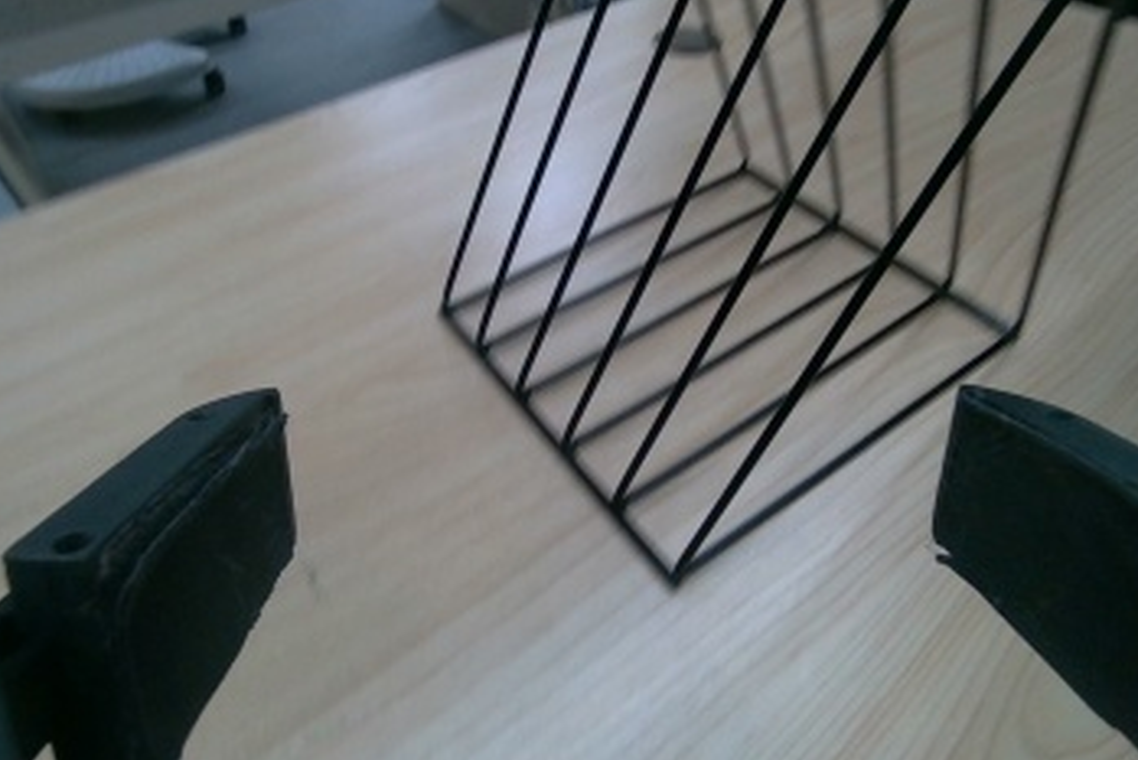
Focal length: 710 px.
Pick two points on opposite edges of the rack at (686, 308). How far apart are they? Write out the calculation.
Real size ~ 27.7 cm
Opposite edges: (491, 153), (1022, 323)
Size in the image = sqrt((1022 - 491)**2 + (323 - 153)**2) = 558 px
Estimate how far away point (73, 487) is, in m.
0.26
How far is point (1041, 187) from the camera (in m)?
0.36
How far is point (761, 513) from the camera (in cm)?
24.4
